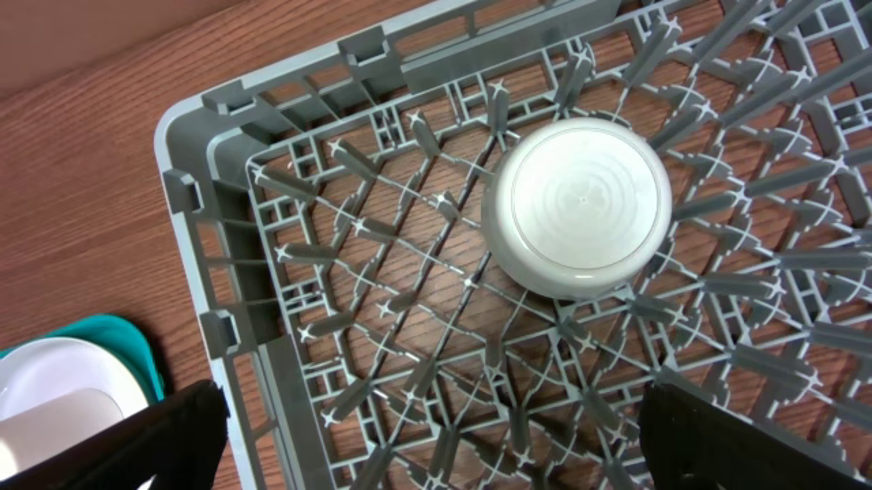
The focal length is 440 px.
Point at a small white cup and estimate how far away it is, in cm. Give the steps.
Position in the image: (577, 204)
Endpoints: (509, 275), (643, 141)
Apparent size = sqrt((643 - 509)**2 + (275 - 141)**2) = 190 px
True size ~ 11.1 cm
Distance from the camera = focal length * true size / apparent size = 440 * 11.1 / 190 = 25.7 cm
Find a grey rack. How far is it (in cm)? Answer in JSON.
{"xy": [492, 400], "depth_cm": 33.4}
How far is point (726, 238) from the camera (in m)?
0.315
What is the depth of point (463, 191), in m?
0.348
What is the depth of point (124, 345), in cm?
38.1
